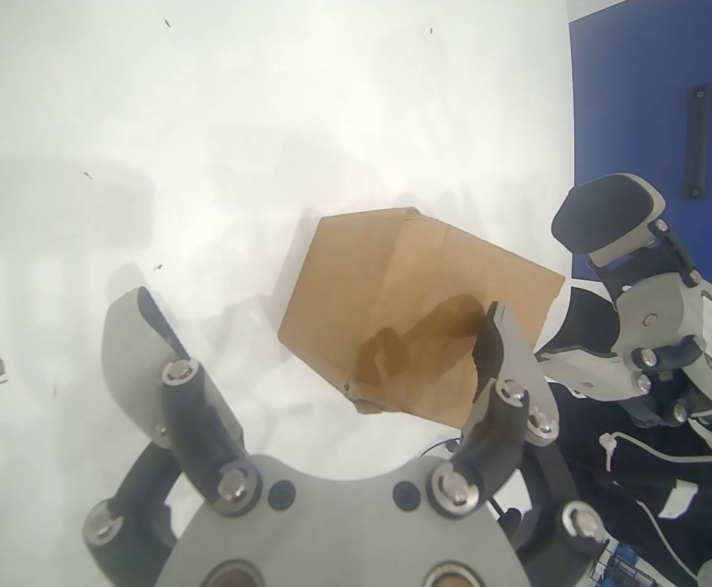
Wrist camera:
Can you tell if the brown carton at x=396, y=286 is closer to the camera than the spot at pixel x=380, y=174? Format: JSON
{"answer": true}
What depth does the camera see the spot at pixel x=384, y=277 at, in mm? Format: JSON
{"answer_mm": 111}
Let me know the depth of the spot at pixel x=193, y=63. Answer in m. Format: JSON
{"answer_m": 0.131}
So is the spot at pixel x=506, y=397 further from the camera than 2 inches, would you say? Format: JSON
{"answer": true}
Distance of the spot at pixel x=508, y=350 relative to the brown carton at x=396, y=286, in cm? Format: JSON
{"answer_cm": 4.4}
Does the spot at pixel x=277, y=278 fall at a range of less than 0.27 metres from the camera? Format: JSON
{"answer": true}
